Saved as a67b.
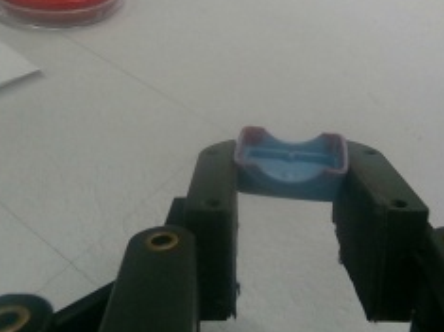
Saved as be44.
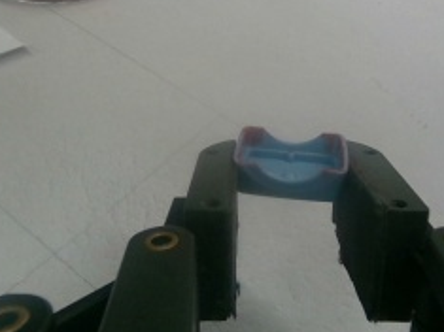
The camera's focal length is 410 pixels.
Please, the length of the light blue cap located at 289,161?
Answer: About 0.022 m
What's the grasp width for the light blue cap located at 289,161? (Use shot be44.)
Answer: About 0.011 m
